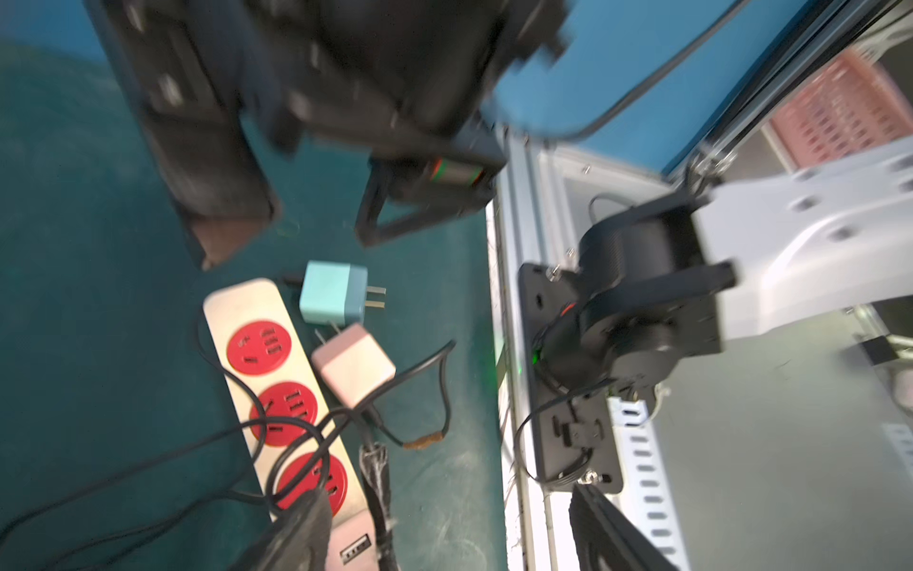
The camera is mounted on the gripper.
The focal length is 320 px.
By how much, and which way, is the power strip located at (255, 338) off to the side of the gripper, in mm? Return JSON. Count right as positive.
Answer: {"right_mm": -124}
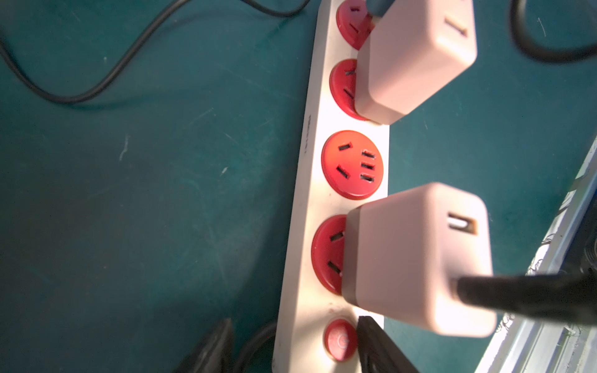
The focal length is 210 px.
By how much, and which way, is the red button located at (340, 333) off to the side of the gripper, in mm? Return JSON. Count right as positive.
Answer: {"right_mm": 19}
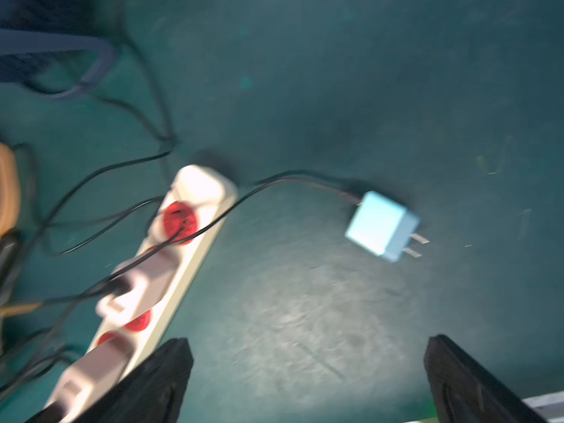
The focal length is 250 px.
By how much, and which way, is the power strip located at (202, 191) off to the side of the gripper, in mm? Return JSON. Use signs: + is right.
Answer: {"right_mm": -95}
